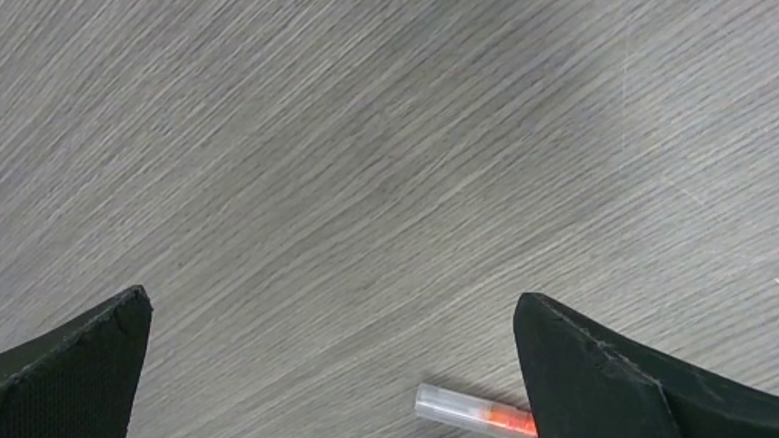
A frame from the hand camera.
> how far is the red pen at (x=475, y=412) in front of gripper along the direction its pointing
(in centimetres)
Around 1.5cm
> Lateral offset, tool tip to the red pen at (x=475, y=412), in centimetres?
Right: 5.2cm
